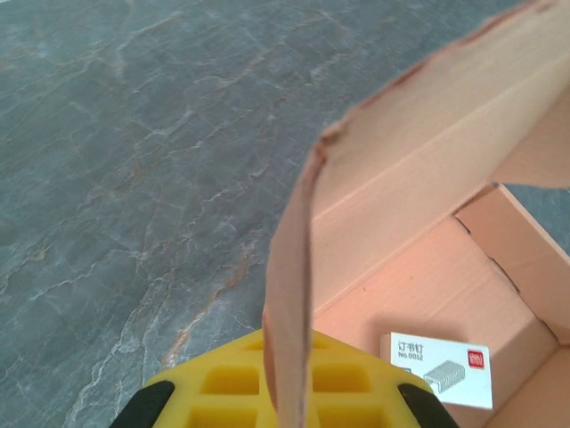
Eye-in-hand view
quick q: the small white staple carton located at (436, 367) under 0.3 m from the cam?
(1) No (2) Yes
2

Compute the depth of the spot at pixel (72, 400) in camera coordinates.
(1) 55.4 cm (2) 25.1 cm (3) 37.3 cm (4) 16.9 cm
4

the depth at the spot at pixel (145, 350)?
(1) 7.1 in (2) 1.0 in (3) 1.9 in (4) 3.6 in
1

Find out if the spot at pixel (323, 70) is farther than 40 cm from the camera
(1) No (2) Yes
1

